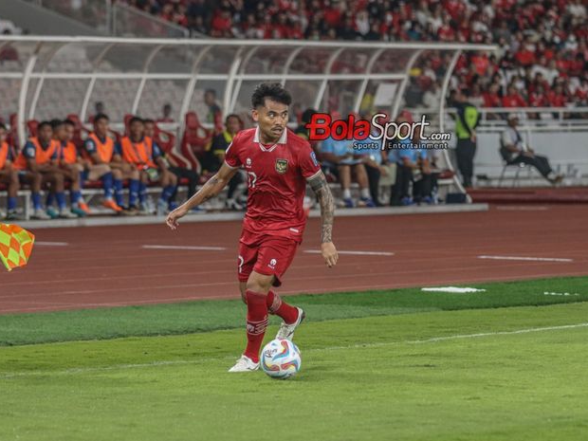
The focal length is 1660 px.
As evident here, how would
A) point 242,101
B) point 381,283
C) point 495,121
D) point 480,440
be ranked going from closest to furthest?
point 480,440
point 381,283
point 242,101
point 495,121

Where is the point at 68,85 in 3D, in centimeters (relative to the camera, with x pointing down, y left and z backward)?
(-243, 407, -2993)

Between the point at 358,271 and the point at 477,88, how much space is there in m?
21.7

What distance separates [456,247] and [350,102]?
1014 centimetres

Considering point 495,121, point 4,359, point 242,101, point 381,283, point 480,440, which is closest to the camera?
point 480,440

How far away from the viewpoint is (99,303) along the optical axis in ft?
54.4

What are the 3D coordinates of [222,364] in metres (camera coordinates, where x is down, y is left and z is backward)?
(1.02, 0.51, -11.73)

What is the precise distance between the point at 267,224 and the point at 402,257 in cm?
1081

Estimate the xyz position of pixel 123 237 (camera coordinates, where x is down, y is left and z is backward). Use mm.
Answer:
(269, 2687, -26153)

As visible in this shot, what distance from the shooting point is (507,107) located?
4163 centimetres

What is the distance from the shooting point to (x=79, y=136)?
96.3 feet

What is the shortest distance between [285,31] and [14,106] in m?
13.9

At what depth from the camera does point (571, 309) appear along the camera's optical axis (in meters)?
15.5

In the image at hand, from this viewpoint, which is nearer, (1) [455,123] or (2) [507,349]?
(2) [507,349]

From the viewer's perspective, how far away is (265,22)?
4225cm

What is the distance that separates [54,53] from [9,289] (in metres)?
11.9

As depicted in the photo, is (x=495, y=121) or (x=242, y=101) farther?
(x=495, y=121)

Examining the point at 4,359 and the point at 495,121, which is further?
the point at 495,121

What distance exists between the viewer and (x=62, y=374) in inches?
445

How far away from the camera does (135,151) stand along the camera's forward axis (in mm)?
29731

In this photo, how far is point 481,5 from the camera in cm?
4898

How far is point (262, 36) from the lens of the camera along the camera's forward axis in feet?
136

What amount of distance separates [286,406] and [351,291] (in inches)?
315
